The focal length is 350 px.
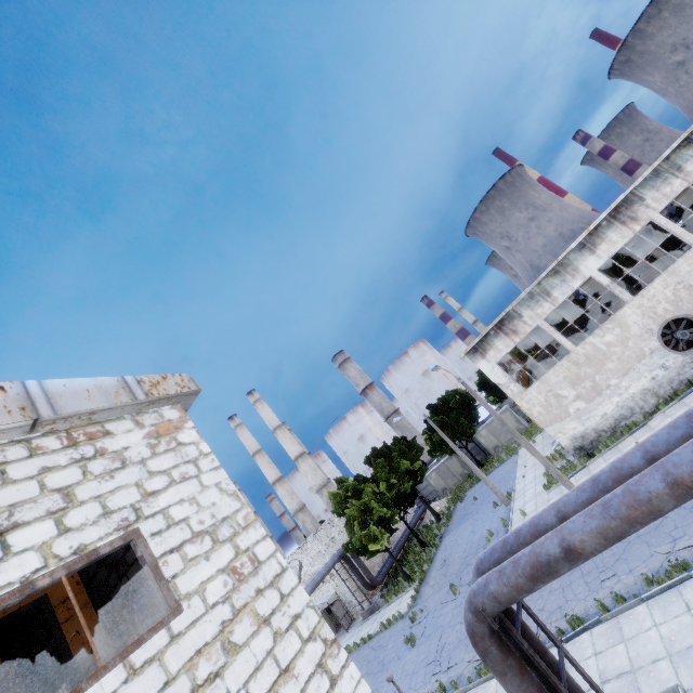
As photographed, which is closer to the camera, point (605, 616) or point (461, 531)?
point (605, 616)

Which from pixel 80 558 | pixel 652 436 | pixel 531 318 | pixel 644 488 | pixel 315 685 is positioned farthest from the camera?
pixel 531 318

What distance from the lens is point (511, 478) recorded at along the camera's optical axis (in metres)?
30.7

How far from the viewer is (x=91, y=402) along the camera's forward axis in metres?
4.45

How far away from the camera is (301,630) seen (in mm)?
4266

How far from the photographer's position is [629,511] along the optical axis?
5.30 meters

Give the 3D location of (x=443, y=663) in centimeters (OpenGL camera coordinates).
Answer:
(444, -1453, -1589)

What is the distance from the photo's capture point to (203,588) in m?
3.95

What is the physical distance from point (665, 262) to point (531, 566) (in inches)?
981

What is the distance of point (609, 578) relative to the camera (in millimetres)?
12508

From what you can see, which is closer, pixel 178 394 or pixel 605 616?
pixel 178 394

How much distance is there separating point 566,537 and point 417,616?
21.6 meters

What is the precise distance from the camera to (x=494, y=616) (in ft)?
20.9

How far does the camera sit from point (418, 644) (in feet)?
62.7

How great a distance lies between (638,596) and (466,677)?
7.26m

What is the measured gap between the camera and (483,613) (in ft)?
20.6

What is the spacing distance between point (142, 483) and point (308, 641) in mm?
2824

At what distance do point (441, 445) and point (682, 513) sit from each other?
34526 millimetres

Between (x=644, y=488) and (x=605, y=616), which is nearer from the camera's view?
(x=644, y=488)

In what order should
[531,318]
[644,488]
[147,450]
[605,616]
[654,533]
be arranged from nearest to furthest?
[147,450] → [644,488] → [605,616] → [654,533] → [531,318]

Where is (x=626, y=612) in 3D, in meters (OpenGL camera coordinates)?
(8.75, -8.31, -10.84)

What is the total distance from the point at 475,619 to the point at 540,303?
20.7 metres

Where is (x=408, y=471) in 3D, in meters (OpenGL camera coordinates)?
(6.09, -12.24, -33.91)
